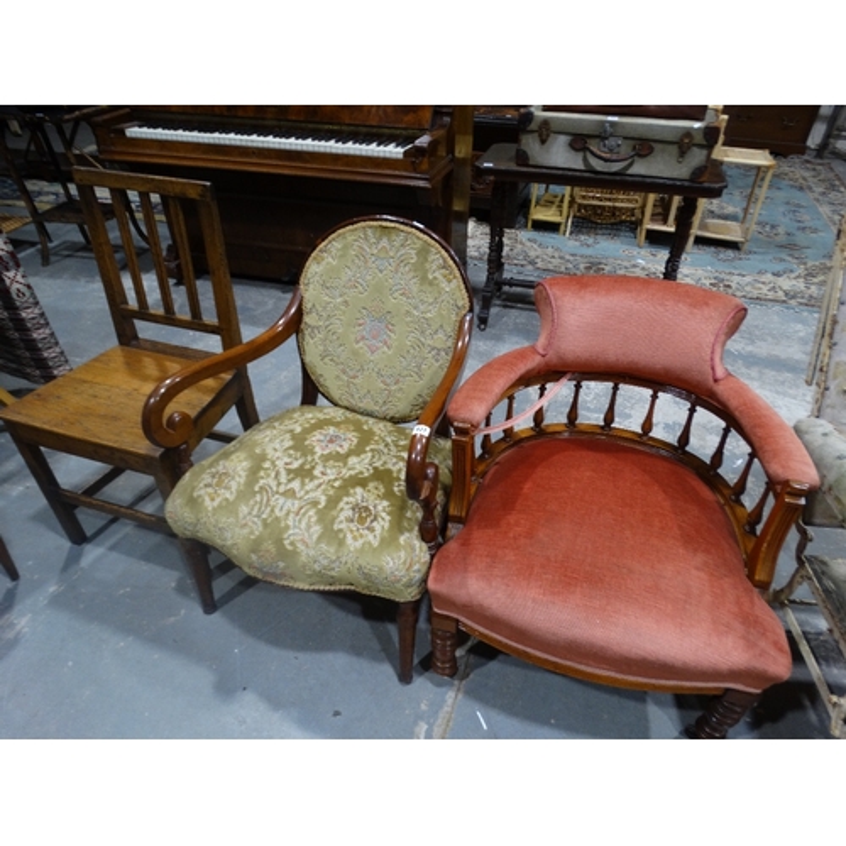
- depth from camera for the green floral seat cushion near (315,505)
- 62.8 in
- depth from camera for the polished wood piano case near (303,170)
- 106.4 in
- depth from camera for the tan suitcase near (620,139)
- 103.2 in
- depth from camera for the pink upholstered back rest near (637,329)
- 66.7 in
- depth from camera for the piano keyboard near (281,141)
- 105.3 in
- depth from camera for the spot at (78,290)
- 134.8 in
